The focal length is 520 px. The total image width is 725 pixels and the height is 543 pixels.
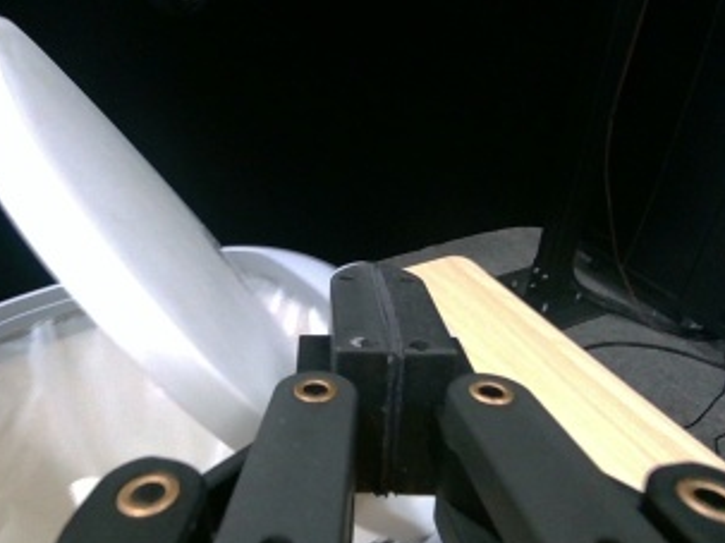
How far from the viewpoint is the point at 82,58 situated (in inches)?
35.28

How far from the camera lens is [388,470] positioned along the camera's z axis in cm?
8.3

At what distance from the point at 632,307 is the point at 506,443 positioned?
5.710 ft

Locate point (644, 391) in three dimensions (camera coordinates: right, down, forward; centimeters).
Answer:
(73.1, 31.2, 141.5)

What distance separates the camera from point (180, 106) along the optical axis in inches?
39.91

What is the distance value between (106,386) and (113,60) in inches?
34.75

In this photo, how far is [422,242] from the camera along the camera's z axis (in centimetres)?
150.7

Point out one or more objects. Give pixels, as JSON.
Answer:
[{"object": "tilted lid", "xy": [101, 233]}]

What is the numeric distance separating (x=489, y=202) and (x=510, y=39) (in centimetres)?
44.2

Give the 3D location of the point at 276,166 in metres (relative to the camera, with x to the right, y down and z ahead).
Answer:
(-0.199, -0.241, 1.179)

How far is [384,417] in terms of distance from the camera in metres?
0.081

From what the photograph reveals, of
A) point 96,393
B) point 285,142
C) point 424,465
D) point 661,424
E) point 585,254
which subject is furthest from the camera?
point 585,254

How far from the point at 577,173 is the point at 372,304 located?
151.0cm

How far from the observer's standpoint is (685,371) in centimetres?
147.6

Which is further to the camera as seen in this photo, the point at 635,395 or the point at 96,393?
the point at 635,395

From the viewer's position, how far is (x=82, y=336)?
0.227 meters

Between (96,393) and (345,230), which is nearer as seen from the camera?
(96,393)

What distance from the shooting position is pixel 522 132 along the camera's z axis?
1.454 meters
